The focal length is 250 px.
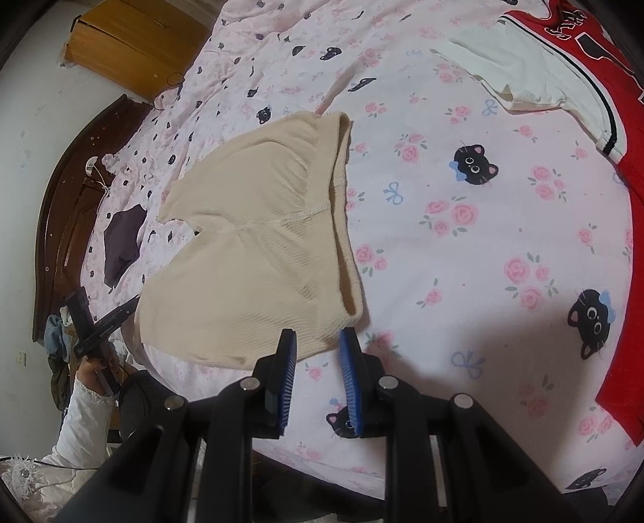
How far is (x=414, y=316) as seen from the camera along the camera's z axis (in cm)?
12.8

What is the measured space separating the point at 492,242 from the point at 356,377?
0.326 feet

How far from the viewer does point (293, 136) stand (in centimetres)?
23.7

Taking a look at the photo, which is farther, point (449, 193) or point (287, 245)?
point (287, 245)

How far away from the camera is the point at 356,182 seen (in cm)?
18.1

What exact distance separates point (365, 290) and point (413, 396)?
0.286ft

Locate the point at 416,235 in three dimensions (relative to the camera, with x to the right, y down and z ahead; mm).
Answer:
(56, -16, 141)

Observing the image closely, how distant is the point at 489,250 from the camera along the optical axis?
4.39 inches

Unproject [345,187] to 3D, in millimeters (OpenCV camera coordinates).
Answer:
(18, -56, 185)

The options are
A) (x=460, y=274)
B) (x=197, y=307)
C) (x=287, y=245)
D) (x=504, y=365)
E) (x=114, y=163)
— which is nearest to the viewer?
(x=504, y=365)

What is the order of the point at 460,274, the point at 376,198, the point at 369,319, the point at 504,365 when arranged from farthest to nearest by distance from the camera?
1. the point at 376,198
2. the point at 369,319
3. the point at 460,274
4. the point at 504,365

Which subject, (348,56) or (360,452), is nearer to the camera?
(360,452)

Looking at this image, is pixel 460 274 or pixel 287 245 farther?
pixel 287 245

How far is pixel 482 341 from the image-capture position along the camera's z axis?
0.101m

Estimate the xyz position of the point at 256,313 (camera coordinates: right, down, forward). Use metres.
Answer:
(-0.052, 0.041, 0.189)

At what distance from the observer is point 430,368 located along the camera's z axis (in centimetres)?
11.4

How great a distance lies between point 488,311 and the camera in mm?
103

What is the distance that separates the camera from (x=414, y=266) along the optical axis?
136mm

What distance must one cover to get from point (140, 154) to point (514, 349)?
1.345m

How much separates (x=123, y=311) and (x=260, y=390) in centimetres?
42.2

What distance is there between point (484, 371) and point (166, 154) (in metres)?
0.977

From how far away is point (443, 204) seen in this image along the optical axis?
0.448ft

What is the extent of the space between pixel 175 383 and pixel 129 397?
10.47 inches
